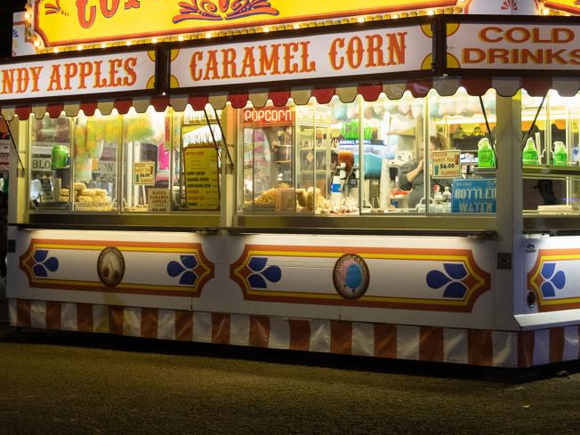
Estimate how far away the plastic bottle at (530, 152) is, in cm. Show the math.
Endpoints: (530, 136), (530, 165)
Physical size: about 30.4 cm
Size in pixels = 165 - 136 = 29 px
Focal length: about 1180 px
Depth = focal length * physical size / size in pixels = 1180 * 30.4 / 29 = 1237.0 cm
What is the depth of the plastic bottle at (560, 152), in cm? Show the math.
Endpoints: (560, 141), (560, 166)
Physical size: about 28.4 cm
Size in pixels = 166 - 141 = 25 px
Depth = focal length * physical size / size in pixels = 1180 * 28.4 / 25 = 1340.5 cm
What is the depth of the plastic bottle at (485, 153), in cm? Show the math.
Endpoints: (486, 137), (486, 169)
Physical size: about 32.8 cm
Size in pixels = 169 - 137 = 32 px
Depth = focal length * physical size / size in pixels = 1180 * 32.8 / 32 = 1209.5 cm
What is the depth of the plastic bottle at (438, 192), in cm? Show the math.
Endpoints: (437, 183), (437, 204)
Physical size: about 22.4 cm
Size in pixels = 204 - 183 = 21 px
Depth = focal length * physical size / size in pixels = 1180 * 22.4 / 21 = 1258.7 cm
